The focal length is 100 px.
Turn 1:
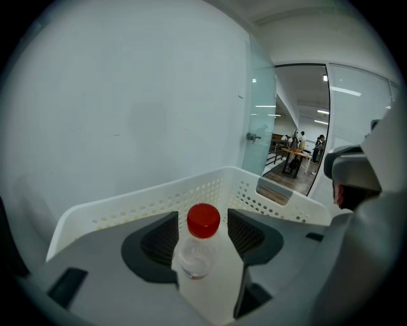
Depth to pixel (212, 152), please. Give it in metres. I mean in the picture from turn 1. Looks like 0.883 meters.
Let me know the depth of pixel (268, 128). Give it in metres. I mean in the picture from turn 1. Maybe 1.379 meters.
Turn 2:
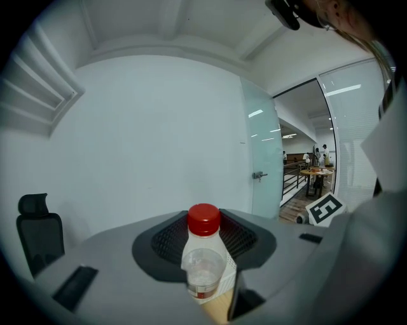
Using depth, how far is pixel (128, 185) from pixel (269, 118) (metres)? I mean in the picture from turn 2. 2.108 meters or so.
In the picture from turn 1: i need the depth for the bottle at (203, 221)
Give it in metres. The depth is 0.082 meters.
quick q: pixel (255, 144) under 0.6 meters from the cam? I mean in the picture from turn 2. no
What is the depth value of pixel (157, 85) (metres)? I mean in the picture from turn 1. I'd estimate 0.460 meters.
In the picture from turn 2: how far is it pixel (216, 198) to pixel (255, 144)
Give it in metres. About 0.888 meters apart.
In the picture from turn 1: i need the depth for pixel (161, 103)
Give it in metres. It's 0.515 meters away.
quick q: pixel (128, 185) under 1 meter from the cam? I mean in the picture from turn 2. yes
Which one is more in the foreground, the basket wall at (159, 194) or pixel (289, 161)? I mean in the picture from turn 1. The basket wall at (159, 194), it seems.
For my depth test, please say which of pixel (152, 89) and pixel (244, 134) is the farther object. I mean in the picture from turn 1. Pixel (244, 134) is further.
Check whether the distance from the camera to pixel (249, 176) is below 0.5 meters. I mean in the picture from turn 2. no
